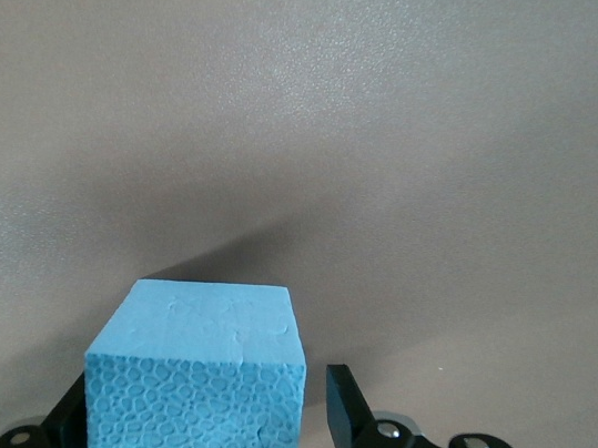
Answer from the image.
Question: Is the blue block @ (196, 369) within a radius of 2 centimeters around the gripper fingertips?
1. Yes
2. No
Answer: 2

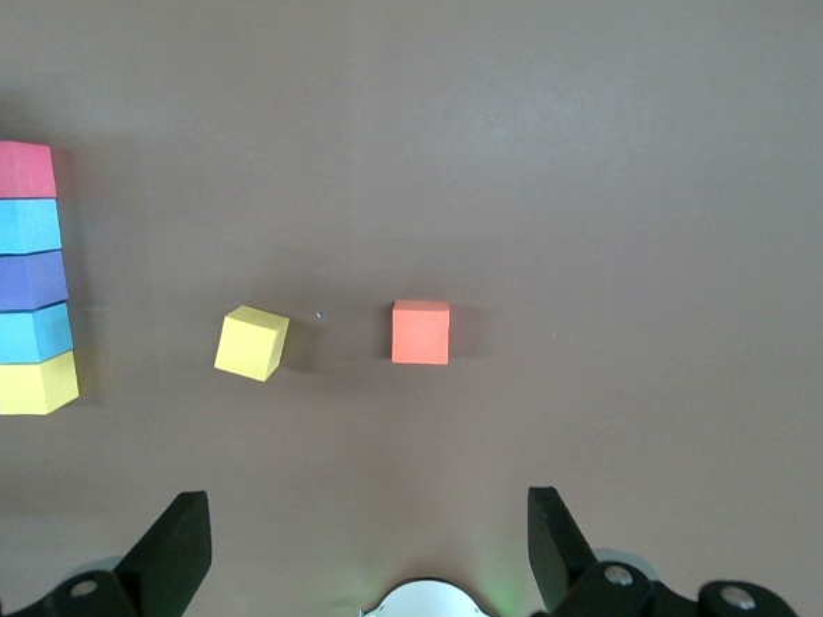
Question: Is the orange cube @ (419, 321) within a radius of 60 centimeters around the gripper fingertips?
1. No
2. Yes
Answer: 2

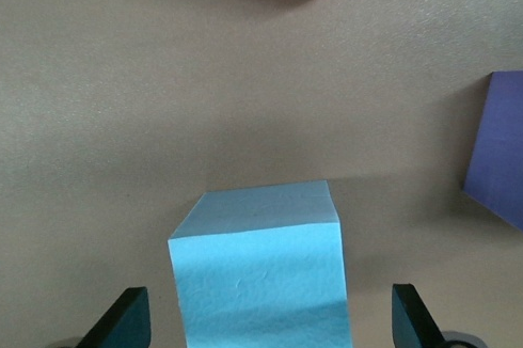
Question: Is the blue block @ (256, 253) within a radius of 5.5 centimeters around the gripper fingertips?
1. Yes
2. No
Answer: 1

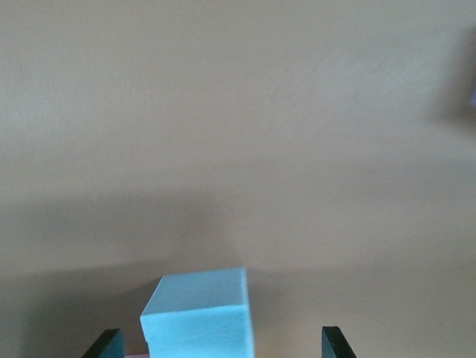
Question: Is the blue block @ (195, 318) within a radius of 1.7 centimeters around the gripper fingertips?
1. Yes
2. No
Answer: 2

